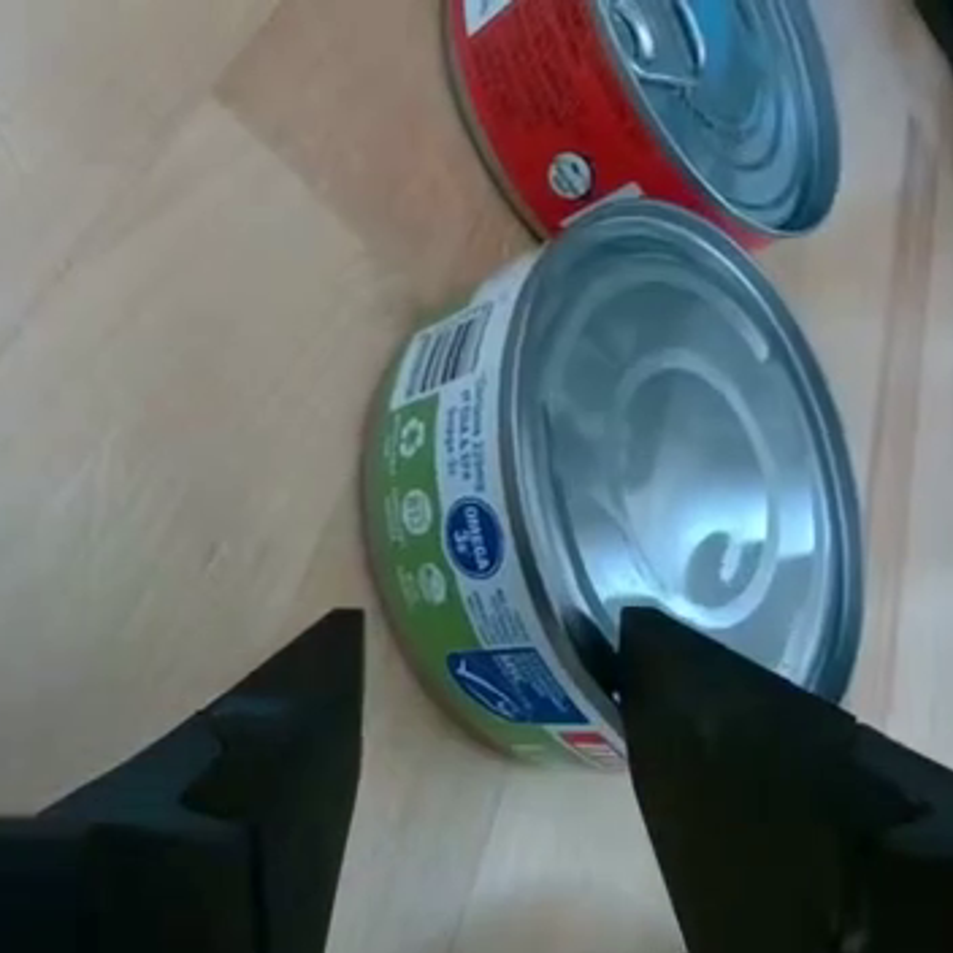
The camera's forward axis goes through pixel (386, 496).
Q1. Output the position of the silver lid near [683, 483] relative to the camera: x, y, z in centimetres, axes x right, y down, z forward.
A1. (4.2, -0.2, 12.5)

